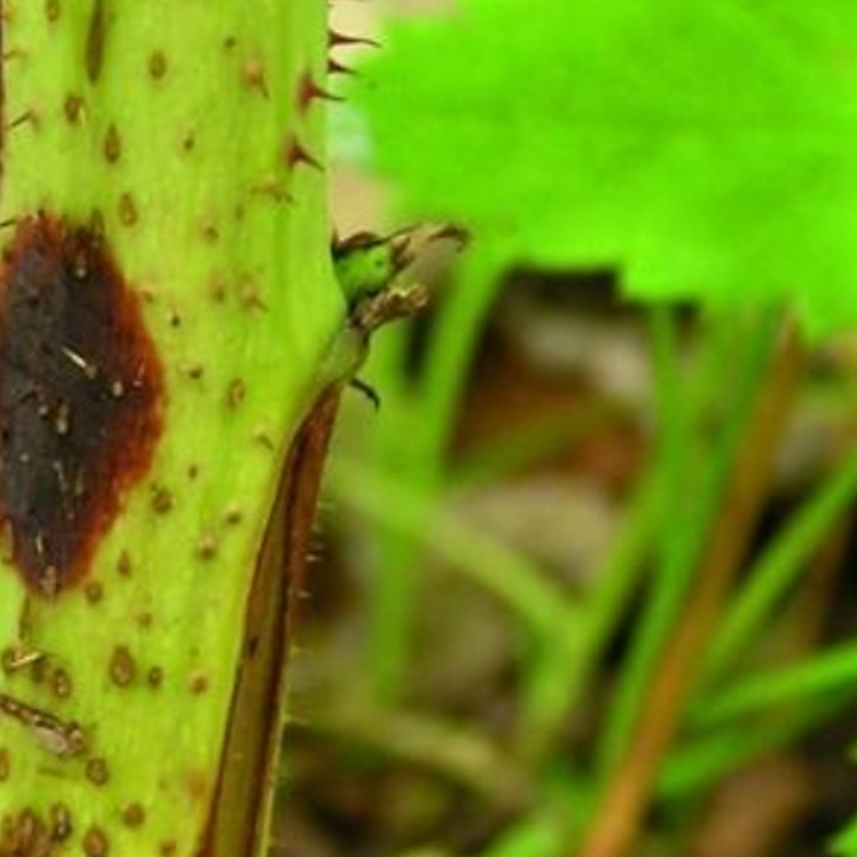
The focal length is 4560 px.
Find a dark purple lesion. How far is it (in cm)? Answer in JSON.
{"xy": [62, 396], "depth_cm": 14.2}
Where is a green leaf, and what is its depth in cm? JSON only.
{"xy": [760, 102], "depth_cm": 16.7}
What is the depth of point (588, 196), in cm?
16.5
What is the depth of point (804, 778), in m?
0.213
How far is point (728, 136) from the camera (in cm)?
16.6
